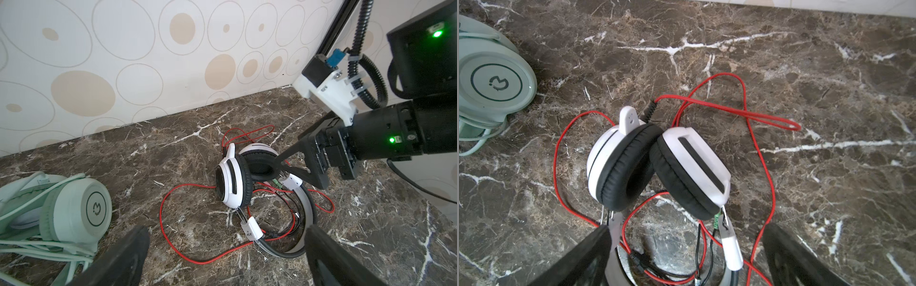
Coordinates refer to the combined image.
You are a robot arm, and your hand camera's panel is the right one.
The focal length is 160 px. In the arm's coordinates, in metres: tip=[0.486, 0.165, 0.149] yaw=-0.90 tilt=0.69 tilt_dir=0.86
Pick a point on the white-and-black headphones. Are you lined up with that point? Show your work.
White-and-black headphones: at (656, 168)
Spot straight below the gripper: (693, 214)
Offset right in the picture ≈ -0.031 m
Offset up in the picture ≈ 0.038 m
Picture right, in the arm's axes = (cos(yaw), sin(yaw)) = (cos(-0.90), sin(-0.90)) = (0.622, -0.783)
Picture up, in the arm's axes = (-sin(yaw), cos(yaw)) = (0.783, 0.622)
Move = offset right × picture right + offset up × picture up = -0.031 × (0.622, -0.783) + 0.038 × (0.783, 0.622) = (0.010, 0.048) m
Target = tip + move = (0.486, 0.165) + (0.010, 0.048) = (0.496, 0.213) m
Distance to move = √(0.010² + 0.048²) = 0.049 m
Lined up (within 0.02 m)? 0.049 ≥ 0.02, so no
